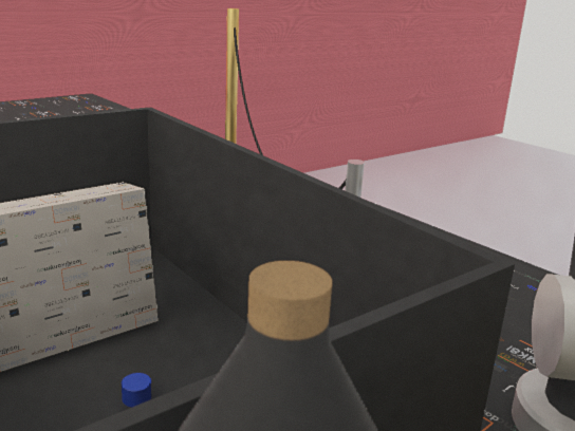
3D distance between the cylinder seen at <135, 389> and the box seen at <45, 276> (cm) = 15.7
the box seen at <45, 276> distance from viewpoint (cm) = 64.7
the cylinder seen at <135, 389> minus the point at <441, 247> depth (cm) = 10.8
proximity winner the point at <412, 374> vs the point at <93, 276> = point at <412, 374>
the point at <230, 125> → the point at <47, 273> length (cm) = 46.6
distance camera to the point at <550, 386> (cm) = 60.1
